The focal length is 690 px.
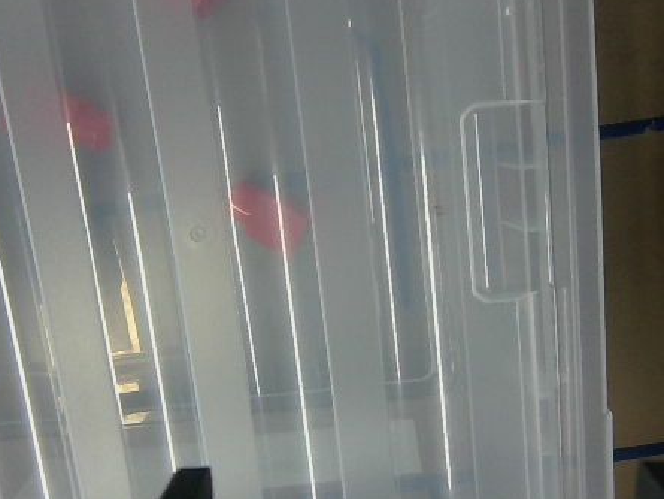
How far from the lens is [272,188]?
396 millimetres

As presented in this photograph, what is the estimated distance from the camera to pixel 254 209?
39.5 centimetres

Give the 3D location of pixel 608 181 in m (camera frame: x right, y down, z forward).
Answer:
(0.190, -0.047, 0.462)

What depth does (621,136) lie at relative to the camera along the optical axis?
455 mm

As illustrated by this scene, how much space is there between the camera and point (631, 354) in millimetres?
489

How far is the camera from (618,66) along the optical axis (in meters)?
0.445

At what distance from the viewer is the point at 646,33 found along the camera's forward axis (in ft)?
1.443

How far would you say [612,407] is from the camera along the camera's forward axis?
1.638 feet

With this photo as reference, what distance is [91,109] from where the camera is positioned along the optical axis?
1.241 feet

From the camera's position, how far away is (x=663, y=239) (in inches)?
18.49
